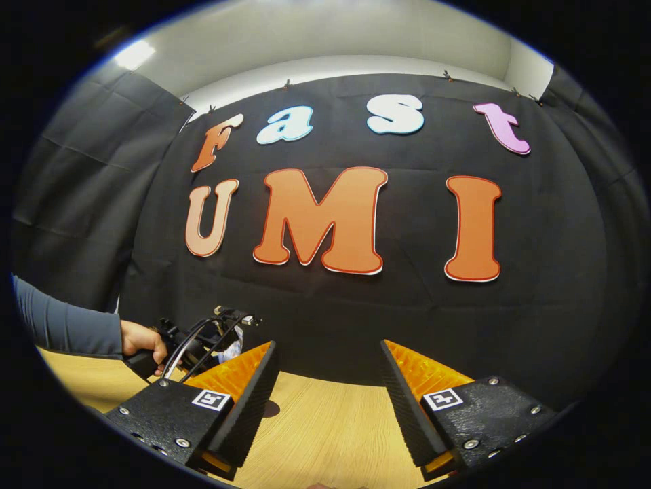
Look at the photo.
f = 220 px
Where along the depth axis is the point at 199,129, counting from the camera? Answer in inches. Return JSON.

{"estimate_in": 34.2}

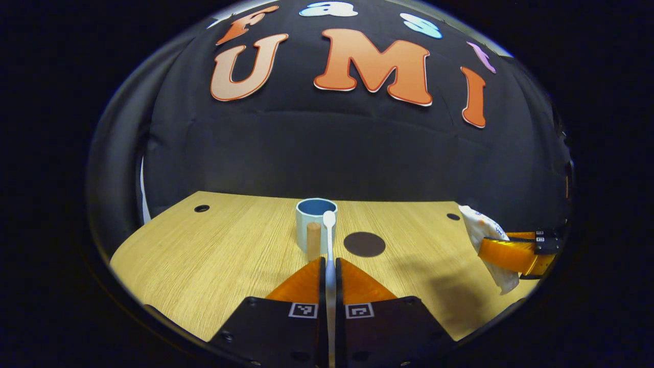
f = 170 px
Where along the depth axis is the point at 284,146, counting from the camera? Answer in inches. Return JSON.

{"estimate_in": 19.1}

